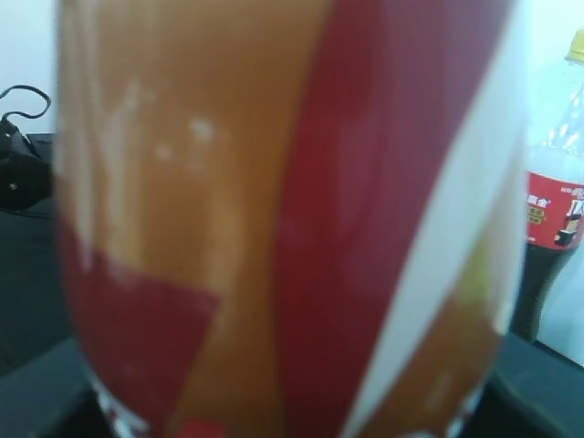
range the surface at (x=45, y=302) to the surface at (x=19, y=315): 0.6 inches
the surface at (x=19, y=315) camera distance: 11.7 inches
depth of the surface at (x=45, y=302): 12.0 inches
